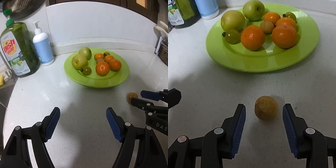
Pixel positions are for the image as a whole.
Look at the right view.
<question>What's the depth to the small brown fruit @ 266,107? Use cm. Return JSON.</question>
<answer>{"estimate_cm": 13.5}</answer>
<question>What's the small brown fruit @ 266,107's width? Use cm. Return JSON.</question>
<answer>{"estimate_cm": 2.7}</answer>
